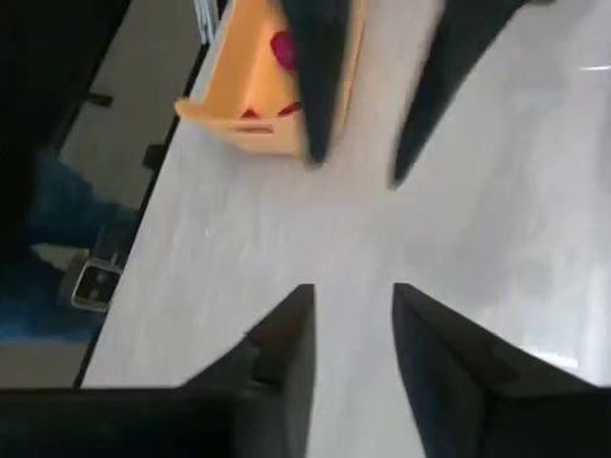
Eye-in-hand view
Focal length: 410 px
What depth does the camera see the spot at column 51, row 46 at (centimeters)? 176.9 cm, roughly.
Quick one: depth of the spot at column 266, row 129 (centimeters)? Depth: 33.1 cm.
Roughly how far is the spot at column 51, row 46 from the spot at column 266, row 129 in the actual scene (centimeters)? Estimated: 191.5 cm.
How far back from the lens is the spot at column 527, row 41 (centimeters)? Somewhere near 34.2 cm.
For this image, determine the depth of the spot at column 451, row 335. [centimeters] 7.6 cm or so.
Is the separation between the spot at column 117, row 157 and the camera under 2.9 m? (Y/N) Y
